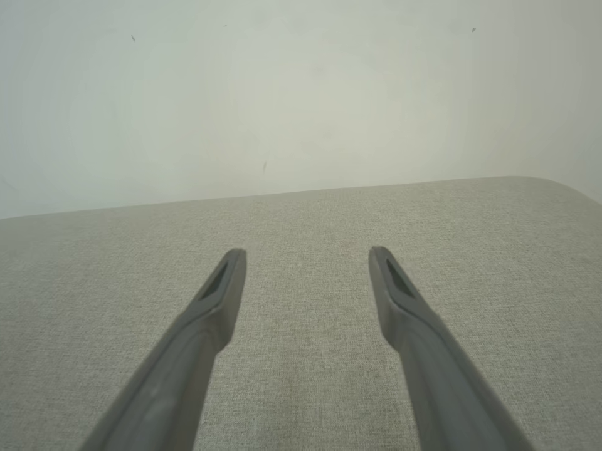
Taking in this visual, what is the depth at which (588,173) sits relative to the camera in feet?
1.959

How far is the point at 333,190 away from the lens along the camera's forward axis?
0.480m

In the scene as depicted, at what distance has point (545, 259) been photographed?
0.265 metres

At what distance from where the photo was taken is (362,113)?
0.593m

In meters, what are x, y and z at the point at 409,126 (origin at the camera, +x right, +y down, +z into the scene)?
(0.209, -0.191, 0.595)

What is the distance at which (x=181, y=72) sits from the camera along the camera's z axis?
593 millimetres

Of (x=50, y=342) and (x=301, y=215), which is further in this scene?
(x=301, y=215)

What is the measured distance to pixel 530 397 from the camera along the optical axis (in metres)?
0.163

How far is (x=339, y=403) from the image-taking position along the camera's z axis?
0.175m

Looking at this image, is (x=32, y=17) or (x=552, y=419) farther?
(x=32, y=17)

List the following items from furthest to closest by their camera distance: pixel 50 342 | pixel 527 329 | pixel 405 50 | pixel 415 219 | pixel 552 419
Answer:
pixel 405 50
pixel 415 219
pixel 50 342
pixel 527 329
pixel 552 419

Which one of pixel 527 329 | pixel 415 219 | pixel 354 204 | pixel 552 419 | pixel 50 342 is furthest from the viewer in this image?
pixel 354 204

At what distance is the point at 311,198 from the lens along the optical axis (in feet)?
1.474

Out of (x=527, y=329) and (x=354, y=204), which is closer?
(x=527, y=329)

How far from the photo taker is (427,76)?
0.555 metres

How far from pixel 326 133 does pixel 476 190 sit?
306mm

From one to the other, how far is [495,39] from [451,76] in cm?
8.7

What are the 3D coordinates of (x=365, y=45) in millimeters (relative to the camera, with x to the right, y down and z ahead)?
(112, -310, 544)

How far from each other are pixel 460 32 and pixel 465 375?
63.1cm

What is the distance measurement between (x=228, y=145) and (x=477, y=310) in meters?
0.552

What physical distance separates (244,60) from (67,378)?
544mm

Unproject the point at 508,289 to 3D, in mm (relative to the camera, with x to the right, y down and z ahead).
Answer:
(169, 51, 236)

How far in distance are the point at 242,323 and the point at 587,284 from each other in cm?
28.4
